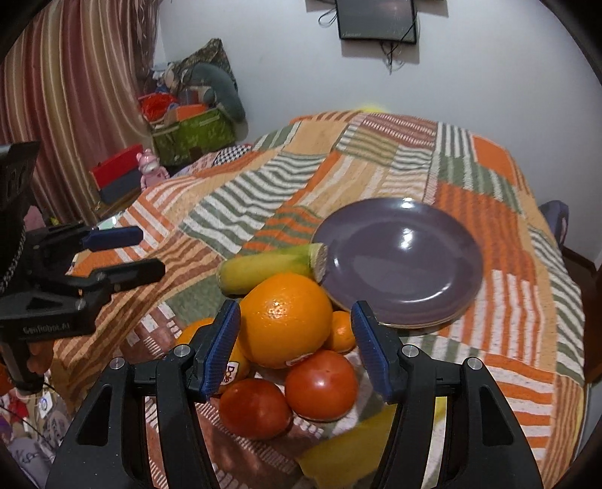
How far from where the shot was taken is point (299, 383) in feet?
0.408

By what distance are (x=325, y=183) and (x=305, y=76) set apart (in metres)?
1.140

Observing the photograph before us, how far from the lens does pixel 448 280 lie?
0.641 feet

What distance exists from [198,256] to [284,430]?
8.90 inches

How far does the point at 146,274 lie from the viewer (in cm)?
13.1

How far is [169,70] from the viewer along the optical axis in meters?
1.131

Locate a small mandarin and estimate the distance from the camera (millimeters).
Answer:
[341, 331], 167 millimeters

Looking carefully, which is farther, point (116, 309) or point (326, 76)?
point (326, 76)

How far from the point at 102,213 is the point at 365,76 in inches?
57.41

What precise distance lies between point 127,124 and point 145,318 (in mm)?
1713

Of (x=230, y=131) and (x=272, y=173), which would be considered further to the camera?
(x=230, y=131)

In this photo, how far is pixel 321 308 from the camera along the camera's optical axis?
0.135 metres

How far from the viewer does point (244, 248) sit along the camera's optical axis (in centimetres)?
28.9

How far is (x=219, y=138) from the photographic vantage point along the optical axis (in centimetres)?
142.2

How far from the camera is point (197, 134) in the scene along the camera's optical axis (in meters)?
1.257

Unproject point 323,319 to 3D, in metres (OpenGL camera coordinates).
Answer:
(0.017, -0.041, -0.133)

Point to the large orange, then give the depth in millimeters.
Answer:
[285,320], 124 millimeters

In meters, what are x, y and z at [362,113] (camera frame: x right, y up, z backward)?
(0.178, 0.355, -0.511)

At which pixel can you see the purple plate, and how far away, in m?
(399, 260), 0.234 m

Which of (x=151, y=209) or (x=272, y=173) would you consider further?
(x=272, y=173)

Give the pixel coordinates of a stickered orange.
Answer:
[230, 367]
